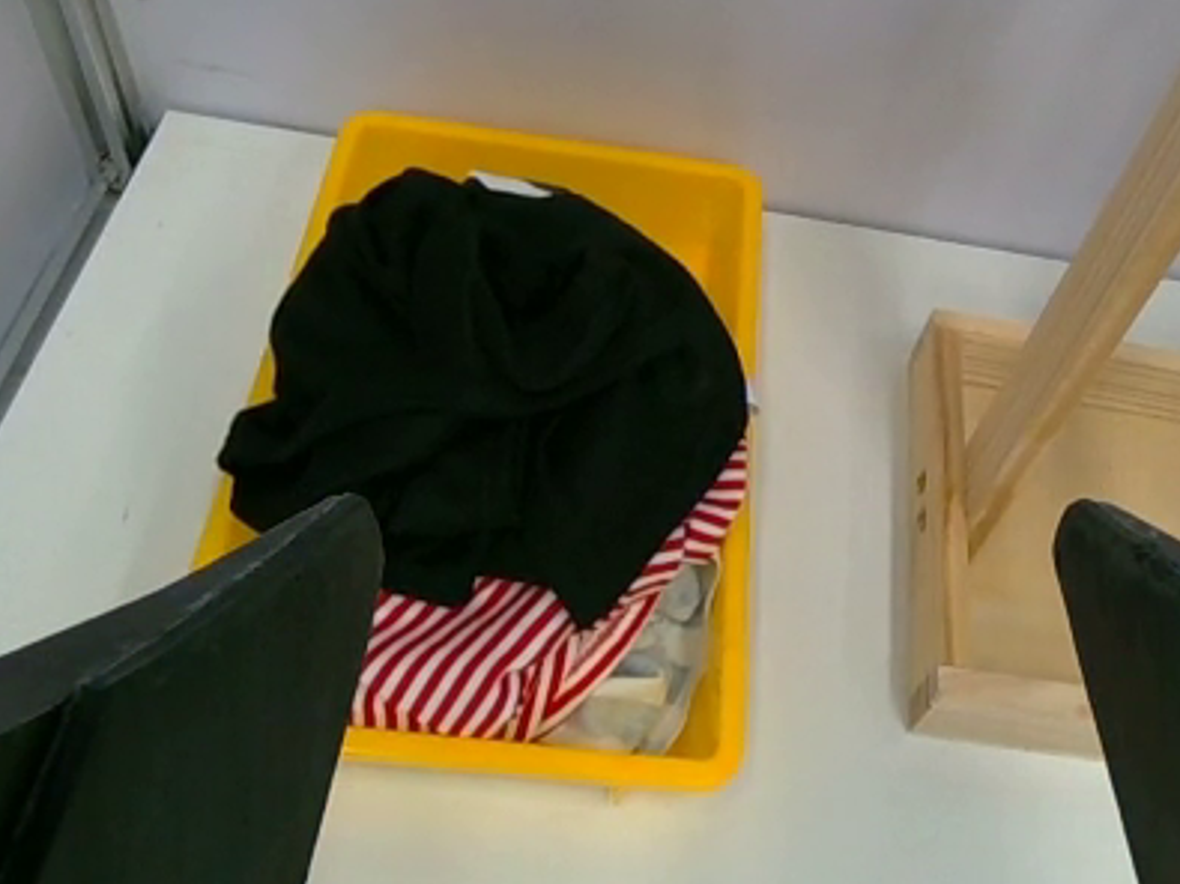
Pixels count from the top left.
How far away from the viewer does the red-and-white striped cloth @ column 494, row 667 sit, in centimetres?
47.0
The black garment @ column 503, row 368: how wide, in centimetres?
19.5
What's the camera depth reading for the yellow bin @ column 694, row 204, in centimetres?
71.6
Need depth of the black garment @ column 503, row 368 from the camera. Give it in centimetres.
44.7
